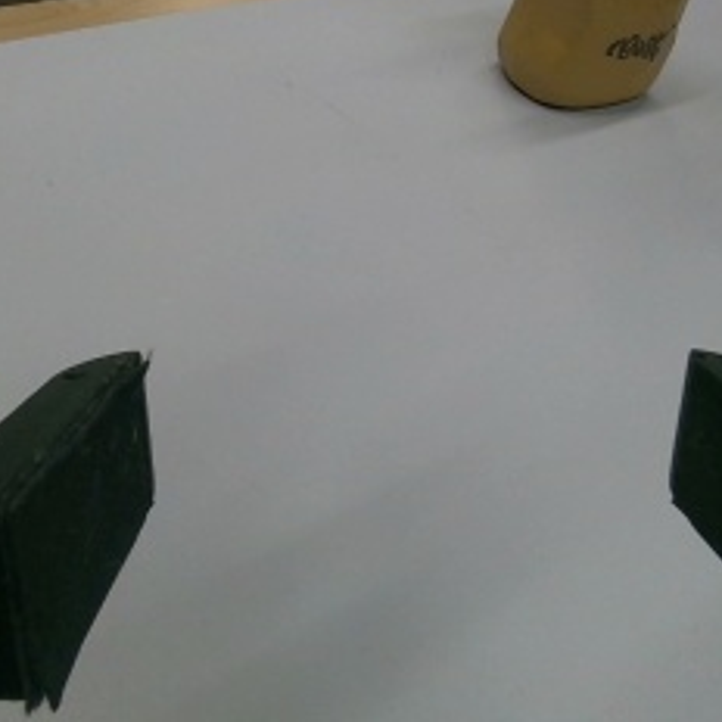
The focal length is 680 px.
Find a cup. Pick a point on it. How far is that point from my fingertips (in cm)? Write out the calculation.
Where the fingertips would meet: pixel (400, 393), depth ≈ 11.4 cm
Cup: pixel (586, 35), depth ≈ 30.8 cm
Ahead = object depth - fingertip depth = 30.8 - 11.4 = 19.4 cm
Right of the fingertips ≈ 10.2 cm
Down from the fingertips ≈ -15.1 cm
Total distance = √(ahead² + right² + down²) = √(19.4² + 10.2² + (-15.1)²) = 26.6 cm
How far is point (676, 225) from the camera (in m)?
0.279
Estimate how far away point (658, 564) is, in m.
0.178
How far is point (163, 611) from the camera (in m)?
0.161
